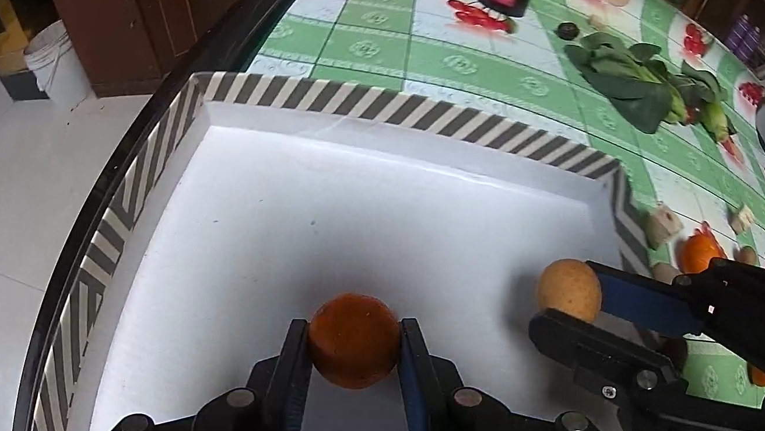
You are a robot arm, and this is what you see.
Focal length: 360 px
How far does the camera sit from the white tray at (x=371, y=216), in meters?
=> 0.159 meters
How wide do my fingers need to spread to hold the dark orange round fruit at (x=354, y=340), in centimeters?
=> 2.9 centimeters
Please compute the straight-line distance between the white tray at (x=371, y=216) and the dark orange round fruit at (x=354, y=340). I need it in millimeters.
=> 69 millimeters
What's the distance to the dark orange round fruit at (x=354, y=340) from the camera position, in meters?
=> 0.104 meters
